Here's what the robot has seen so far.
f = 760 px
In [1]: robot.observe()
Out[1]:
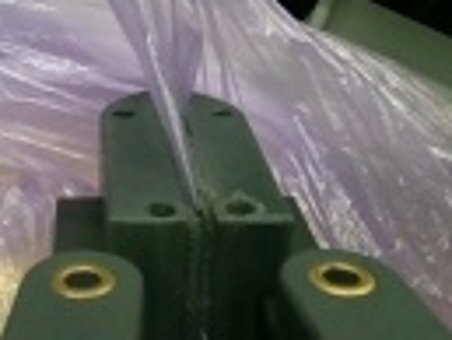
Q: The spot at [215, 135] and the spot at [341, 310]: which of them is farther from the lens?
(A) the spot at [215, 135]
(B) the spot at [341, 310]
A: A
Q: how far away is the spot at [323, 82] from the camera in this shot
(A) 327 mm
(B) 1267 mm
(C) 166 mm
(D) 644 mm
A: C
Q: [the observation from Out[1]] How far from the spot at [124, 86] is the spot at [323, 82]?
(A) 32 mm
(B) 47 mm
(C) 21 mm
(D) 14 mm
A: B
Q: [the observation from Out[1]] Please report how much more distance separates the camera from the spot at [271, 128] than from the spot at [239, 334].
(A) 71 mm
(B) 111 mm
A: A
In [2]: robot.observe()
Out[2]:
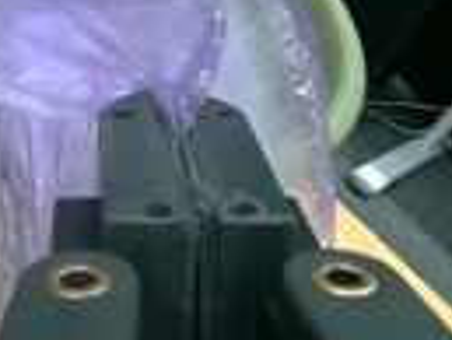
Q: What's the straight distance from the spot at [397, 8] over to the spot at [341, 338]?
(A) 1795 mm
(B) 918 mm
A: A
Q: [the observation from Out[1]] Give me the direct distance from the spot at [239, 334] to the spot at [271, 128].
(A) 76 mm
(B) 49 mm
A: A
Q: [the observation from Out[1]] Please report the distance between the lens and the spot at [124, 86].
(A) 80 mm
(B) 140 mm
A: B
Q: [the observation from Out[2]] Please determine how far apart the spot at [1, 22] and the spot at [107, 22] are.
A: 18 mm
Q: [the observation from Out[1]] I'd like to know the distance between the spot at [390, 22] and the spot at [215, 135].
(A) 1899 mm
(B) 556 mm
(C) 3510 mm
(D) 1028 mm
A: A
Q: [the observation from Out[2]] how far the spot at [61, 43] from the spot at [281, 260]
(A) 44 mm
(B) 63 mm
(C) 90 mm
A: B
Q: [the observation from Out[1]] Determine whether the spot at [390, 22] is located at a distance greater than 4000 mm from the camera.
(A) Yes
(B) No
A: B
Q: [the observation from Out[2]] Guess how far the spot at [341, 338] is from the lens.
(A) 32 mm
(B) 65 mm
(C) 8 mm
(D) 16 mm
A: B
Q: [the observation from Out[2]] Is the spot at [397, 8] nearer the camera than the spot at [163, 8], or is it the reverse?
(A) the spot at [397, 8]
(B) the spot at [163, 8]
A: B
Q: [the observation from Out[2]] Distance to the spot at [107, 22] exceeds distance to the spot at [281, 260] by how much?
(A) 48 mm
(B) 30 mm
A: A
